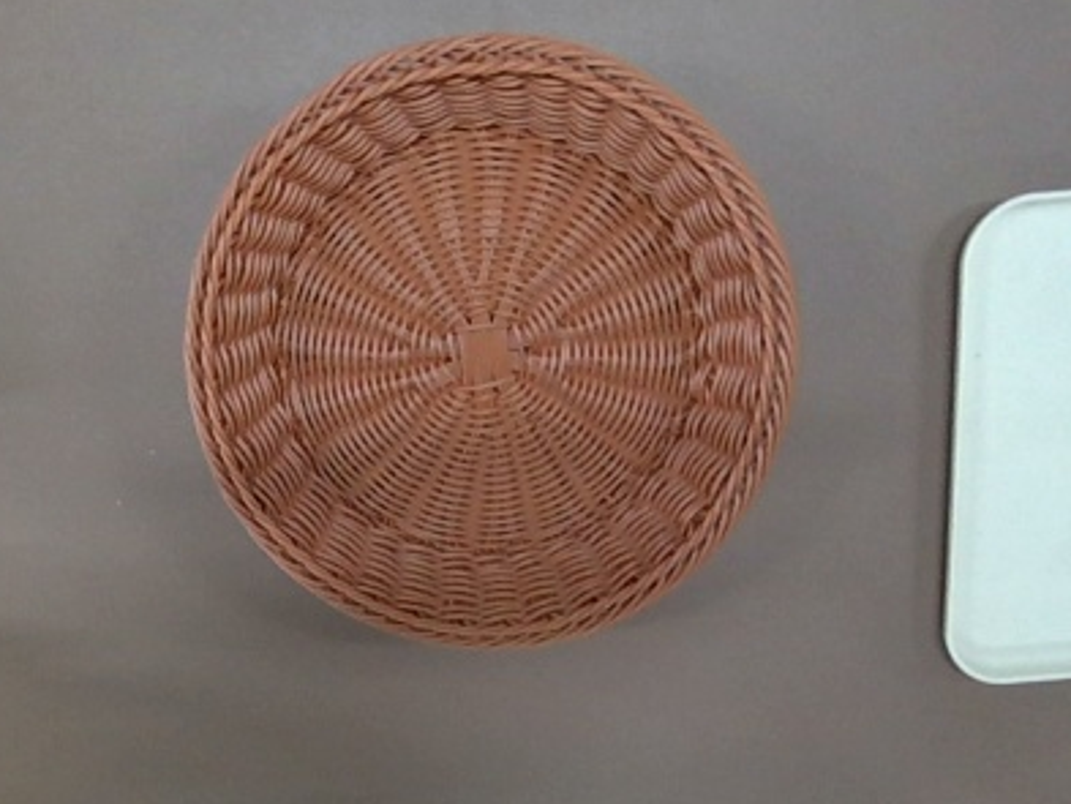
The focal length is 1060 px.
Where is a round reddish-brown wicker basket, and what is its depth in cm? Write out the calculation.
Position in the image: (491, 306)
Opposite edges: (491, 36), (491, 644)
Size in the image = 644 − 36 = 608 px
True size ≈ 29.1 cm
Depth = focal length × true size / size in the image = 1060 × 29.1 / 608 = 50.7 cm
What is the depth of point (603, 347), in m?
0.549
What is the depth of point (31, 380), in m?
0.575
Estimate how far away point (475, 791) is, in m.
0.638
